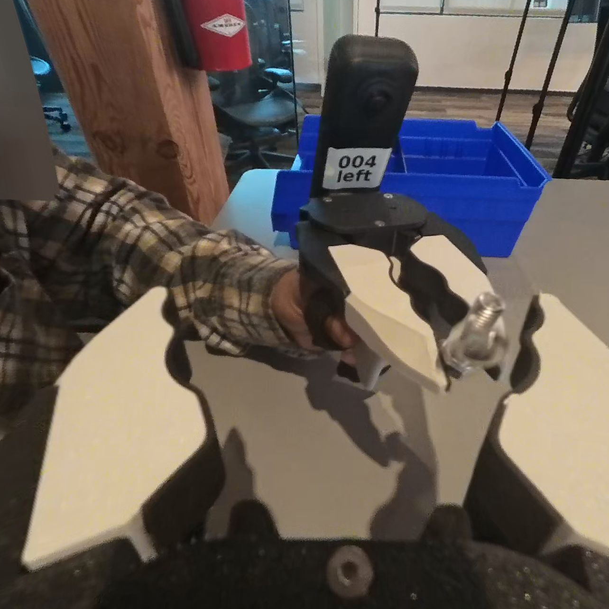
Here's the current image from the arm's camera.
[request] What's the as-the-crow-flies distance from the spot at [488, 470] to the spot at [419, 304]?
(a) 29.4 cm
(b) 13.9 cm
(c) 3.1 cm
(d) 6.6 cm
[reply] (b) 13.9 cm
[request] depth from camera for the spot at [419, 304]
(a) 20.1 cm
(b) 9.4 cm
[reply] (a) 20.1 cm
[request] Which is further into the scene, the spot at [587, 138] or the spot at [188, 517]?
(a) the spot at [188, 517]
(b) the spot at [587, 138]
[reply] (b) the spot at [587, 138]
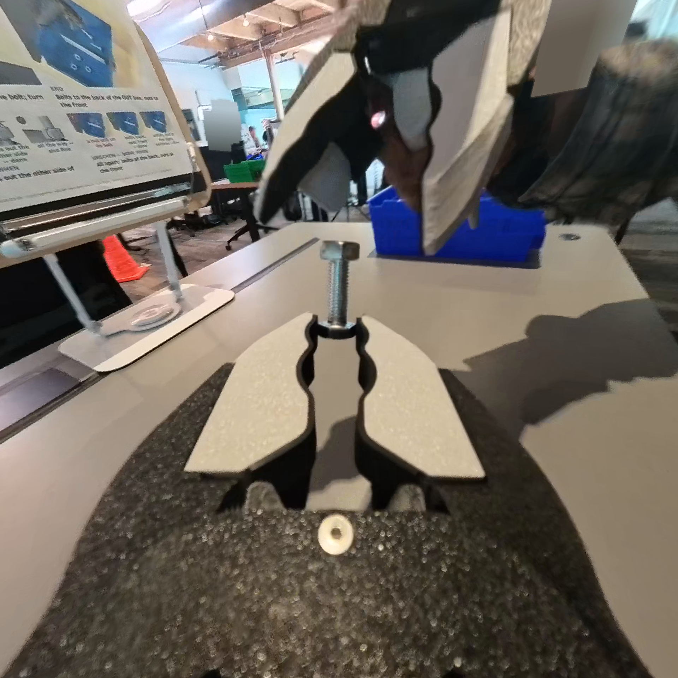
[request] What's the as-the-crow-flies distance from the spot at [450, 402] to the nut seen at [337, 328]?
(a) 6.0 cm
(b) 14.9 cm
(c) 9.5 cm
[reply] (a) 6.0 cm
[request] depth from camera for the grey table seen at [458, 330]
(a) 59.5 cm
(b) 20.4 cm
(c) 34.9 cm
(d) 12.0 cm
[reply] (c) 34.9 cm
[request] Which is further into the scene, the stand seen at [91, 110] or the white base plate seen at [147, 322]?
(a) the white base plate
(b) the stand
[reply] (a) the white base plate
